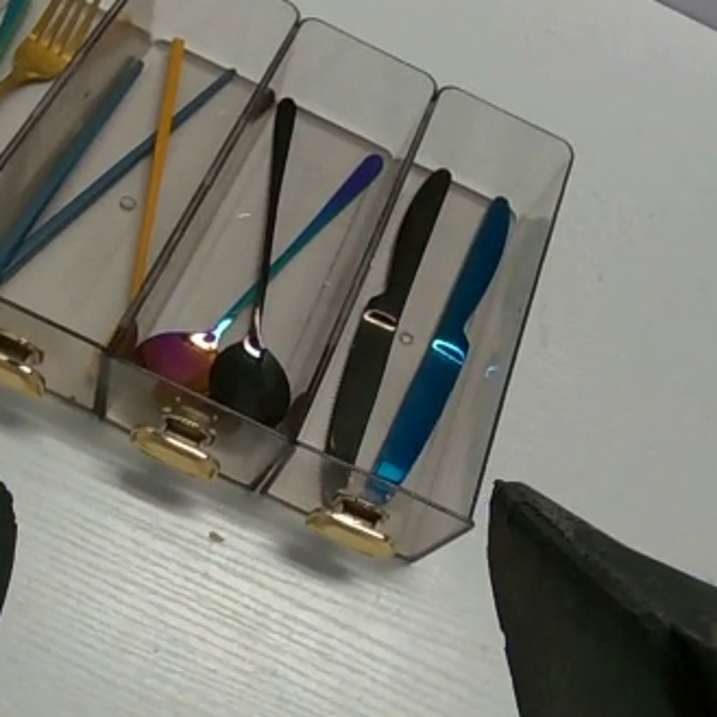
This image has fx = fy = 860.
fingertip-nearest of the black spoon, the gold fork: The black spoon.
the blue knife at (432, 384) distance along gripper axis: 198 millimeters.
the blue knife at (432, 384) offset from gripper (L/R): Right 81 millimeters.
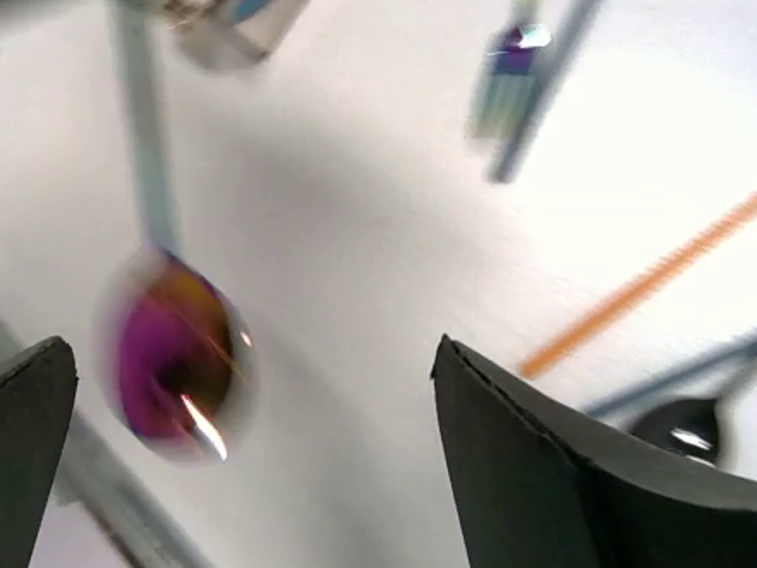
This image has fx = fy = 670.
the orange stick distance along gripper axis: 106 millimeters.
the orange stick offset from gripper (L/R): Right 172 millimeters.
